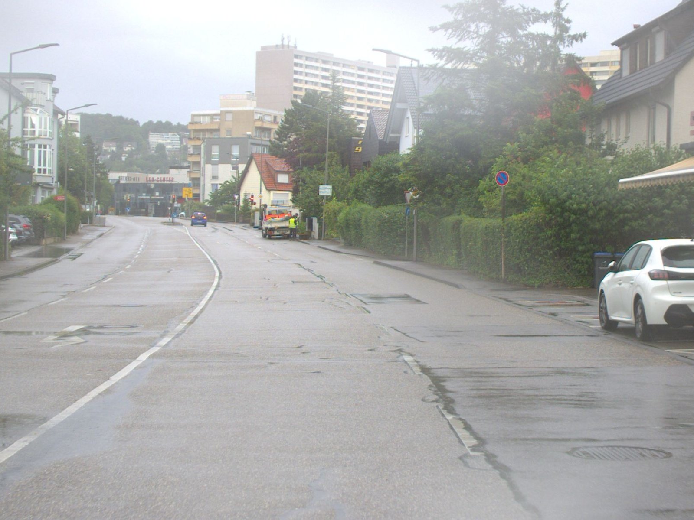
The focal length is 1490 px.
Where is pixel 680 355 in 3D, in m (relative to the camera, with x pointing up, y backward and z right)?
(-1.17, -18.28, 4.09)

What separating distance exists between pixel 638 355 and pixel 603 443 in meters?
7.40

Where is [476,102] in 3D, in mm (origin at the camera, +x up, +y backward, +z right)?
(6000, -57050, 4968)

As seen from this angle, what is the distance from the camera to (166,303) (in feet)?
99.6

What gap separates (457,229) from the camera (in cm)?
5402

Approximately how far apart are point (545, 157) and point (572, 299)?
1556 cm

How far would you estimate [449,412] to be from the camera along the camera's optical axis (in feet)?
41.9

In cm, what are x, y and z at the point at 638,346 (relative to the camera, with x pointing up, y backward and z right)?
(-116, -1998, 392)

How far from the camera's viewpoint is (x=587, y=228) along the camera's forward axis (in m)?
38.2

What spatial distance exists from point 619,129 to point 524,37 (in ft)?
27.5

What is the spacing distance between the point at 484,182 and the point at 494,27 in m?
6.47

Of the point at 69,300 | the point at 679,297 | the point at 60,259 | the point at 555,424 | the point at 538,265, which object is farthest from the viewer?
the point at 60,259

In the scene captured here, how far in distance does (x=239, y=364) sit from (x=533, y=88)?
40.0 metres

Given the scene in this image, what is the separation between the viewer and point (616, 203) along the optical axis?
3799 cm

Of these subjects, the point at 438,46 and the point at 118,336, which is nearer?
the point at 118,336

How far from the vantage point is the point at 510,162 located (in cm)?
4709

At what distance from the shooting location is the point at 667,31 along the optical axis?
1860 inches

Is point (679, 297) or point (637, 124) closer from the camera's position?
point (679, 297)

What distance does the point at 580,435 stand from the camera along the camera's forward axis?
37.5 feet

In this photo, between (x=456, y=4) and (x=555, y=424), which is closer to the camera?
(x=555, y=424)

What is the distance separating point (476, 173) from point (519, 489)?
47.3 metres

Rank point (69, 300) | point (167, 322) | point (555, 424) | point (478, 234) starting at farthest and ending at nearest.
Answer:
1. point (478, 234)
2. point (69, 300)
3. point (167, 322)
4. point (555, 424)

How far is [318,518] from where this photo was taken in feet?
26.3
